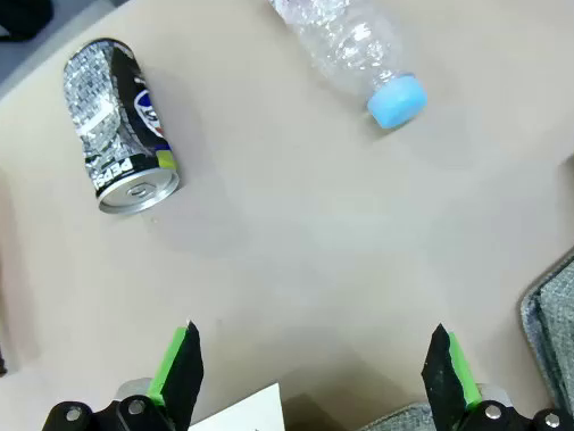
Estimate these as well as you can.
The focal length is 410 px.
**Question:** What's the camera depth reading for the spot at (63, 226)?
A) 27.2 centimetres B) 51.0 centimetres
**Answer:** A) 27.2 centimetres

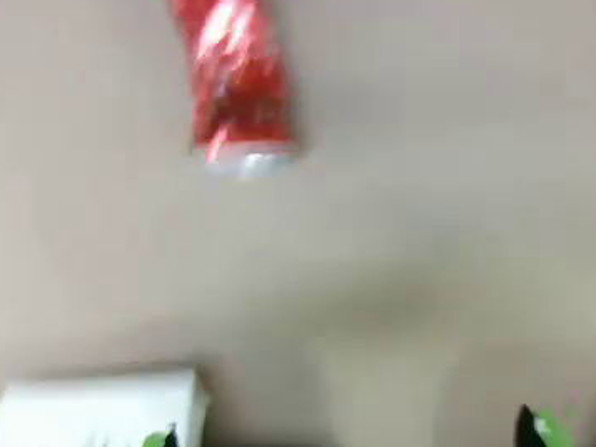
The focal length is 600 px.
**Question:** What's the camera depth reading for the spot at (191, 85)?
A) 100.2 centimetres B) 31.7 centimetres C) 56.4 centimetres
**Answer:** B) 31.7 centimetres

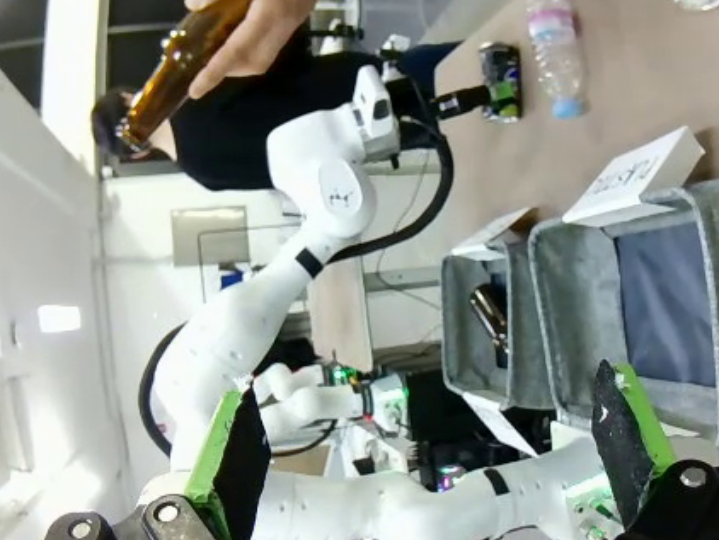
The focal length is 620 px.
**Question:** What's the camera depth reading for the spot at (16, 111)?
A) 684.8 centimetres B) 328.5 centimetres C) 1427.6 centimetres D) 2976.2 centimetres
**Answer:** B) 328.5 centimetres

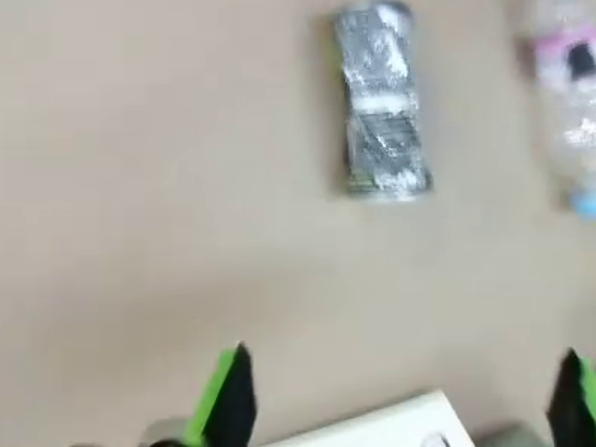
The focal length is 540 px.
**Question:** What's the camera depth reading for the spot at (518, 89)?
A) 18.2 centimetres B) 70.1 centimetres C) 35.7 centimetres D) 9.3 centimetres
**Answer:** C) 35.7 centimetres

